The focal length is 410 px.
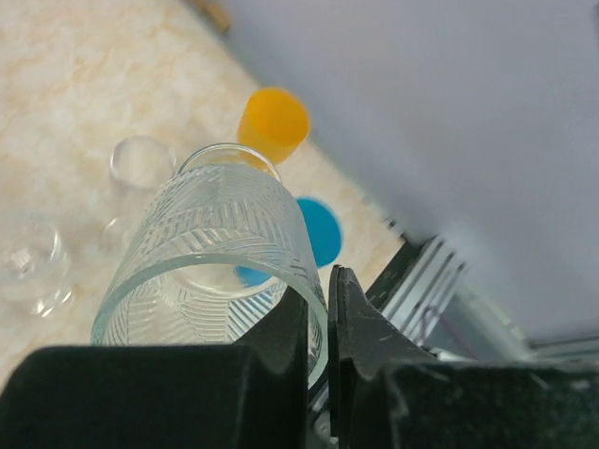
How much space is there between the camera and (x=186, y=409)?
31 mm

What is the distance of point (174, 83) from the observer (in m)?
0.658

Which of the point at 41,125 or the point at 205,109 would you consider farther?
the point at 205,109

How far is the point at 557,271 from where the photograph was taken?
2.096 feet

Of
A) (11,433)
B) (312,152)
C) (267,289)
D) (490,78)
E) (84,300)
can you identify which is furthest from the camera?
(312,152)

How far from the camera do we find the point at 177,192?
0.145 meters

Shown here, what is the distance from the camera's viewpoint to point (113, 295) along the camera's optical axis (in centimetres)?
11.2

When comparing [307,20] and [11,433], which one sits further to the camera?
[307,20]

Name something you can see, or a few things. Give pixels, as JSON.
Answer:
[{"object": "ribbed wine glass", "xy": [204, 243]}]

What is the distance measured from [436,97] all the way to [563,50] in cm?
17.8

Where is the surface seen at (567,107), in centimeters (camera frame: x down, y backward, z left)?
(-15.0, -49.3, -34.1)

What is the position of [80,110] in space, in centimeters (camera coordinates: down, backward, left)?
(-15.7, -58.0, 30.1)

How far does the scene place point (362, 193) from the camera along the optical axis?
0.730 m

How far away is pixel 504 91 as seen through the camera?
0.532 metres

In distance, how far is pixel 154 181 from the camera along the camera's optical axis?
365 mm

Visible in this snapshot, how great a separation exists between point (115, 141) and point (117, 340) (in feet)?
1.713

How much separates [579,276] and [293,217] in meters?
0.657

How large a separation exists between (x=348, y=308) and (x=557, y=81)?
0.530 m
